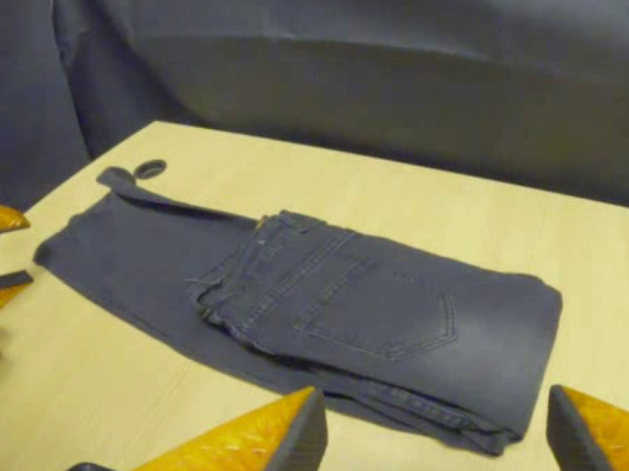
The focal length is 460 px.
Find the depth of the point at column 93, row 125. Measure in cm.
Roughly 78.0 centimeters from the viewpoint.

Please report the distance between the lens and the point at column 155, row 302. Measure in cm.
44.0 centimeters, roughly.

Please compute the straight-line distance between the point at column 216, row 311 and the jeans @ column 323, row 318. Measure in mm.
Best guess: 100 millimeters.

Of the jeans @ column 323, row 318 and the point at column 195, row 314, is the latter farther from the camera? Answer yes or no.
Yes

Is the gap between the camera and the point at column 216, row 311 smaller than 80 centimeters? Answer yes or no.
Yes

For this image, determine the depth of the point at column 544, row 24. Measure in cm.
It's 40.0 centimeters away.

